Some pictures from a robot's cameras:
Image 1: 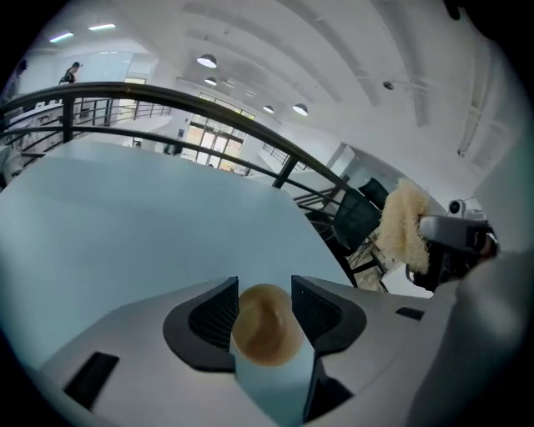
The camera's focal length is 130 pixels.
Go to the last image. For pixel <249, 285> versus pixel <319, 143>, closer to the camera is pixel <249, 285>.
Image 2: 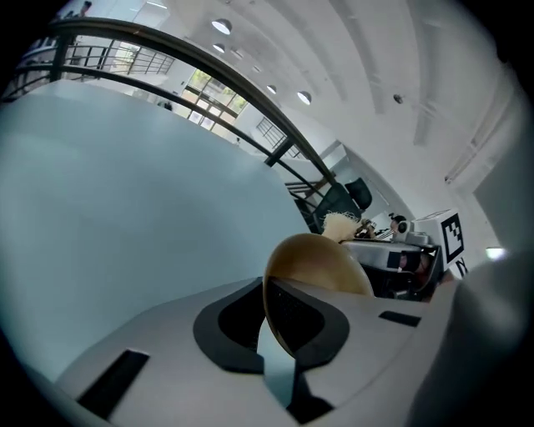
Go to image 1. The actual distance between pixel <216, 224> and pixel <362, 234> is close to 4.2 ft.
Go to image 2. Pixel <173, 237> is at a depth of 0.5 ft.
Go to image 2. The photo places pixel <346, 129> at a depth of 10.4 ft.
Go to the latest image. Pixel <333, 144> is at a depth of 12.0 ft.
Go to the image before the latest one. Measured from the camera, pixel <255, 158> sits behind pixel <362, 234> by 18.5 ft.
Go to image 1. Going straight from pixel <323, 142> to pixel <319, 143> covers 0.6 ft.
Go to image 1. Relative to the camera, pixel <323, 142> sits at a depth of 13.2 ft.
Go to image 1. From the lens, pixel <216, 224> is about 1.0 ft away.
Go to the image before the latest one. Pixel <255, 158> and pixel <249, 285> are 23.7 ft apart.
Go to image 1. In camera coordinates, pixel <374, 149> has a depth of 8.5 ft.
